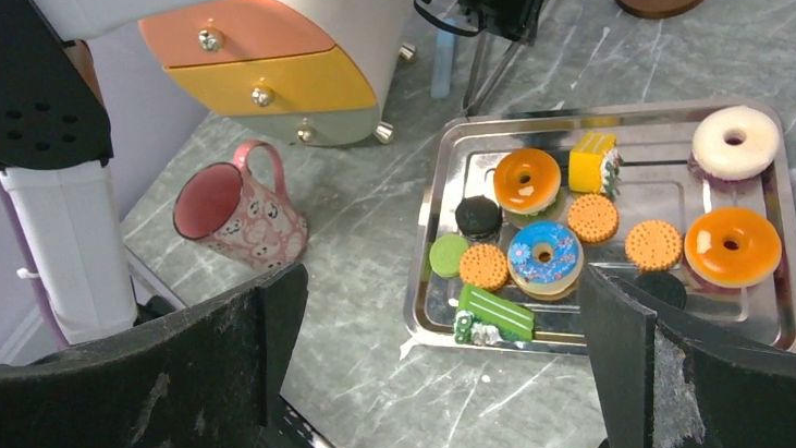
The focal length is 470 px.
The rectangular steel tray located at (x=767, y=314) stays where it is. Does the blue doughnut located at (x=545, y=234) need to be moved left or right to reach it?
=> Right.
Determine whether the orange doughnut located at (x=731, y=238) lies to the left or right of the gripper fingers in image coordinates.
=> Right.
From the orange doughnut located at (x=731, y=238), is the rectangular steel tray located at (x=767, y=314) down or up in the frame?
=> Down.
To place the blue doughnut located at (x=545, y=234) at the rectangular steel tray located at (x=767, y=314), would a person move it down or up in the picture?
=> Down.
